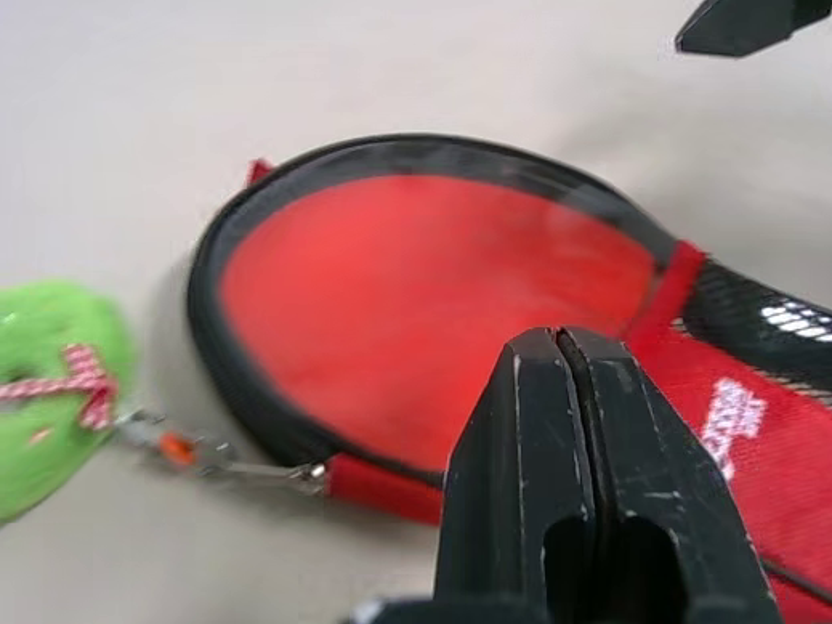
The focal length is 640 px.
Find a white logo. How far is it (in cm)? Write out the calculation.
Position in the image: (736, 411)
Endpoints: (705, 422), (755, 436)
Span in pixels = √((755 - 705)² + (436 - 422)²) = 52 px
Real span ≈ 1.4 cm
Distance from the camera = focal length × real span / span in pixels = 640 × 1.4 / 52 = 17.2 cm
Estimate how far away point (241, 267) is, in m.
0.204
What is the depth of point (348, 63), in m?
0.386
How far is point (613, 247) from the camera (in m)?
0.258
